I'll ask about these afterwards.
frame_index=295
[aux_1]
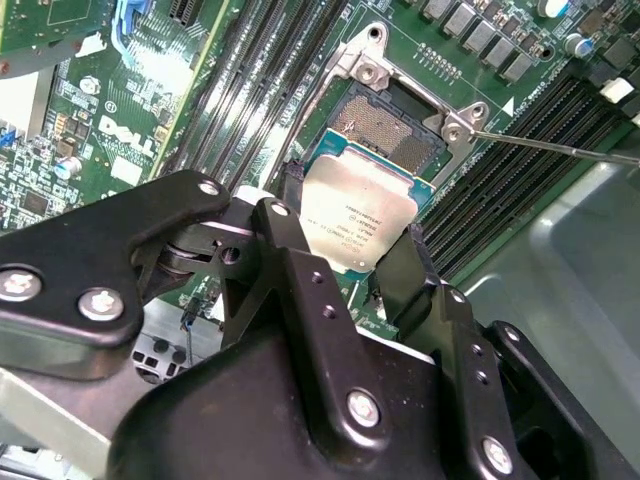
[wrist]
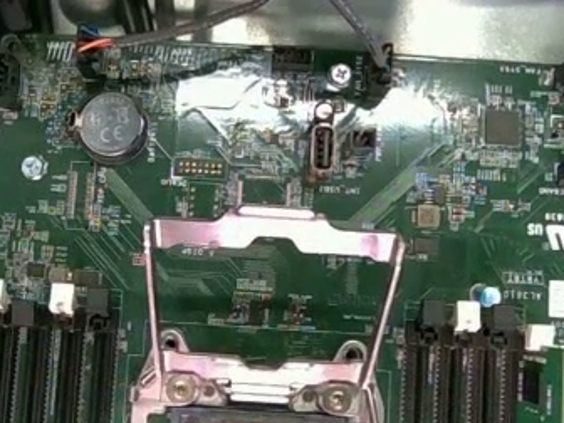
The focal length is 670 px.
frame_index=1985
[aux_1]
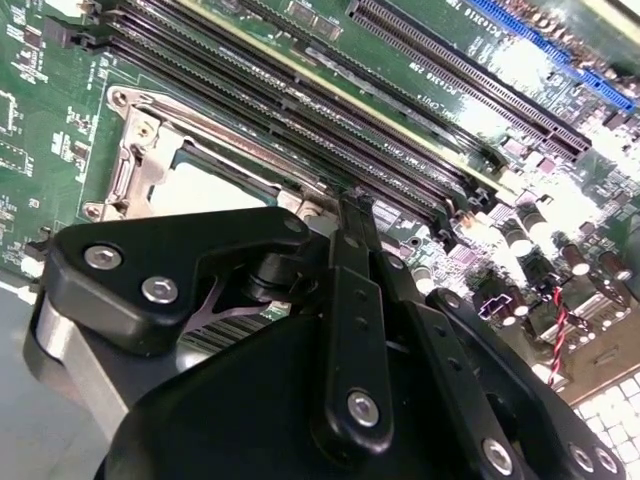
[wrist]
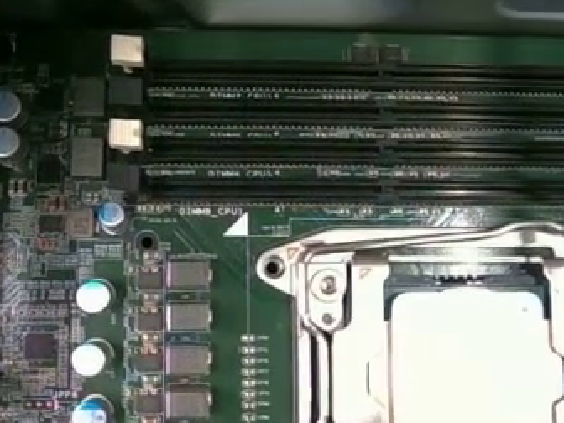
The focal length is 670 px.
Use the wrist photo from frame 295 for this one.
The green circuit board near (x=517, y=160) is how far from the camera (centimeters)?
21.4 cm

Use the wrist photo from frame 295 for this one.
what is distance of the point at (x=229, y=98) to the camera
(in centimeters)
21.2 cm

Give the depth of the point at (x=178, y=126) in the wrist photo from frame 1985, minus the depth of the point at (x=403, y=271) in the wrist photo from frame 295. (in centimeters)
-3.7 cm

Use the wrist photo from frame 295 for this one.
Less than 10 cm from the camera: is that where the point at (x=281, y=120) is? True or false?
false

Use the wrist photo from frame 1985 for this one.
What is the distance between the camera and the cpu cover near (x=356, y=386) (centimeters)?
16.1 cm

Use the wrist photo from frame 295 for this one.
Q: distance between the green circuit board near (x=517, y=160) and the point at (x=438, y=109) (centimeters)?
2.9 cm

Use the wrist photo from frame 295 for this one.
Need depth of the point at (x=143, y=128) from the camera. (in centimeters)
20.4 cm

